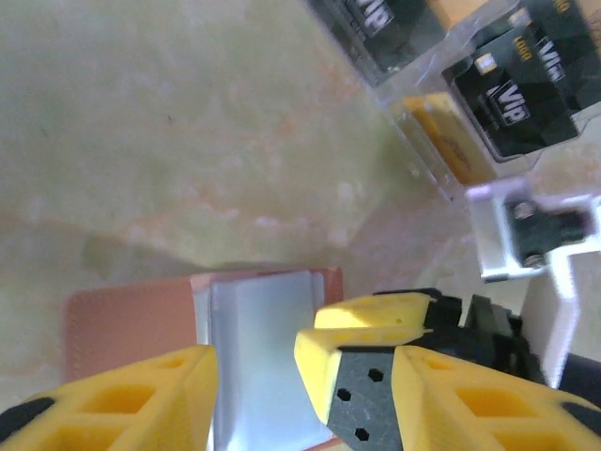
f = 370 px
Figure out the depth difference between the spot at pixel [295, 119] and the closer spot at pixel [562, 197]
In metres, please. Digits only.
0.089
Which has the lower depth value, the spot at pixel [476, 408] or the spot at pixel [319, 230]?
spot at pixel [476, 408]
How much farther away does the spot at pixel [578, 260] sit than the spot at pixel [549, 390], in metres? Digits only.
0.338
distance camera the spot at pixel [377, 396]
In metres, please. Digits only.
0.144
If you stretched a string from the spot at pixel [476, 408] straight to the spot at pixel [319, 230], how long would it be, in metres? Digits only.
0.161
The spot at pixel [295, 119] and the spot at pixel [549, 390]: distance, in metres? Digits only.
0.185
